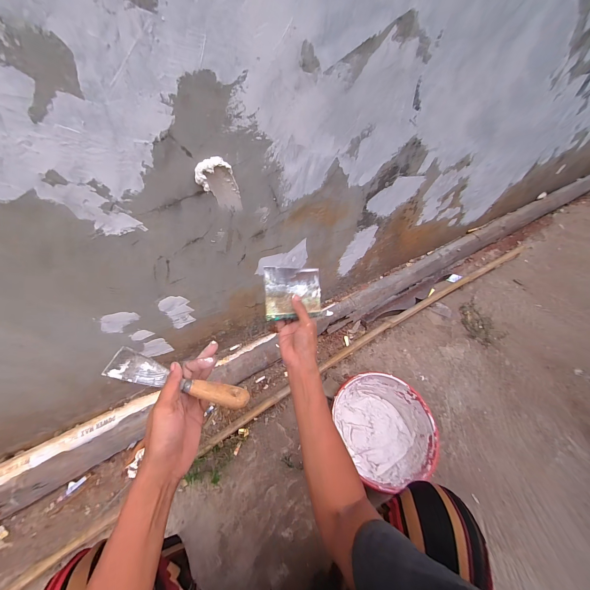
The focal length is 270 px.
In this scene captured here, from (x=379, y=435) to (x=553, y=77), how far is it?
1039 millimetres

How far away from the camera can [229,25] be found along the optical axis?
28.6 cm

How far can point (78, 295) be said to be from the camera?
41.5cm

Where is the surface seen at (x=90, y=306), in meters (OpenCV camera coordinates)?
(-0.333, 0.018, 0.439)

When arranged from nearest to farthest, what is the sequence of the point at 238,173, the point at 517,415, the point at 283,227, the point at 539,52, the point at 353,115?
the point at 238,173, the point at 353,115, the point at 283,227, the point at 539,52, the point at 517,415

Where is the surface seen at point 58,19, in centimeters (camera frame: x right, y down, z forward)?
(-19.8, -23.0, 22.6)

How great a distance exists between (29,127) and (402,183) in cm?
65.7

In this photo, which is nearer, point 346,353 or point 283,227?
point 283,227

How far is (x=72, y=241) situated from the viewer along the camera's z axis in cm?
35.1

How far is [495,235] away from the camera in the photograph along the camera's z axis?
123.1 centimetres

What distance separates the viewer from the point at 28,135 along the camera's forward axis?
26.3 centimetres

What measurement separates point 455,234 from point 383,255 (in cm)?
48.0

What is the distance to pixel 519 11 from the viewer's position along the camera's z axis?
0.473 m

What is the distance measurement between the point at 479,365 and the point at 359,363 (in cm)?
40.5

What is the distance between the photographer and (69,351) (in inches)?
18.76

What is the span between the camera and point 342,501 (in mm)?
370

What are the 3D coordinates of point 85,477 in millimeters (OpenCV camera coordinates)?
(-471, 411, 607)

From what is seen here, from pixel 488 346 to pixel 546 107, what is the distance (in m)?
0.740

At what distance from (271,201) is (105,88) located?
0.851 ft

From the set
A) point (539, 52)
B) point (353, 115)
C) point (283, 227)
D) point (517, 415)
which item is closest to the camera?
point (353, 115)

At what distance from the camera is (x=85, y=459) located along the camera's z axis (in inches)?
23.56

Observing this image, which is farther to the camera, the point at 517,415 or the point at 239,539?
the point at 517,415
